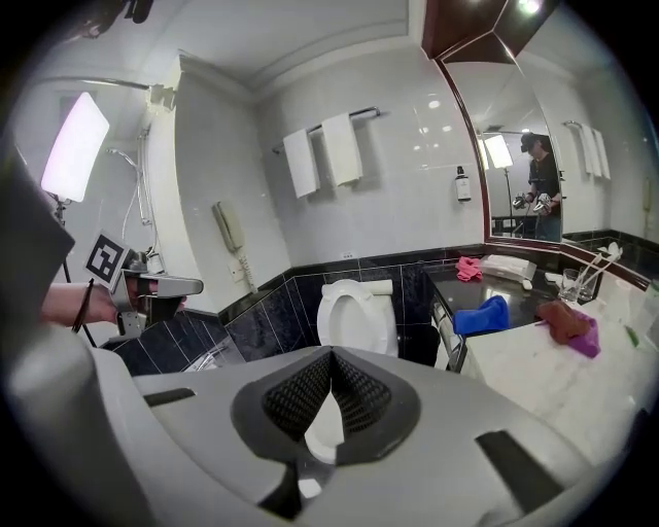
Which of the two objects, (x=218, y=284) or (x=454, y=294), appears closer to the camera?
(x=454, y=294)

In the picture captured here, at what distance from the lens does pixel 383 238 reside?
0.790 metres

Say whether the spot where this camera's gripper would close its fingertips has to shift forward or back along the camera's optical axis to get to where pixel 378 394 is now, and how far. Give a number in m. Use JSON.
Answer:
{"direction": "back", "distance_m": 0.047}

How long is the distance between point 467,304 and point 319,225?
0.790 metres

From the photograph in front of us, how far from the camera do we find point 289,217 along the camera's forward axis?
92.5cm

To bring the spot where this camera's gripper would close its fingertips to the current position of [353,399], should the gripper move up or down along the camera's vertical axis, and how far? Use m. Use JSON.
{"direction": "down", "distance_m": 0.025}

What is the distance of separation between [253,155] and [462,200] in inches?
45.40

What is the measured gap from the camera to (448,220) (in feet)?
2.133

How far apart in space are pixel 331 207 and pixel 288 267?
476 millimetres

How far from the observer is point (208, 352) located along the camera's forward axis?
81.2cm

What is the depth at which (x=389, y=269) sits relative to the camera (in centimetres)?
83.1

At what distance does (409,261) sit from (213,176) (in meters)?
1.046

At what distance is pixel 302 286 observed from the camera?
3.512ft

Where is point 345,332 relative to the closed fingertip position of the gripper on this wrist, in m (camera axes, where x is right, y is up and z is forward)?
(0.082, -0.280, 0.663)

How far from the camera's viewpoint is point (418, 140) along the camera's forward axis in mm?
566

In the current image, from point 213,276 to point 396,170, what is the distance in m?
0.953

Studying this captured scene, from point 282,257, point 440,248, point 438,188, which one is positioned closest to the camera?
point 438,188

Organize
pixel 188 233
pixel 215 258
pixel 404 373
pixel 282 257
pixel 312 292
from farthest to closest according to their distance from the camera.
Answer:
pixel 312 292
pixel 282 257
pixel 215 258
pixel 188 233
pixel 404 373

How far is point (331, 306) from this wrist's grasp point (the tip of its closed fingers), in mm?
649

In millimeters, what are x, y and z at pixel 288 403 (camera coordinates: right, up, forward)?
(-21, -67, 61)

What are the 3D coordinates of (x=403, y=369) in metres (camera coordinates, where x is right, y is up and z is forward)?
(0.038, -0.053, 0.069)

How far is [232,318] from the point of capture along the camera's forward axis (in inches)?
23.20

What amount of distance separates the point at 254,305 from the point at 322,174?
0.777 metres

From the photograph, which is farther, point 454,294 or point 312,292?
point 312,292

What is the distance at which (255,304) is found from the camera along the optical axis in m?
0.729

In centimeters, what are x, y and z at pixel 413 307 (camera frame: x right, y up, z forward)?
(49.5, -23.1, 85.6)

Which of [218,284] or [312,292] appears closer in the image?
[218,284]
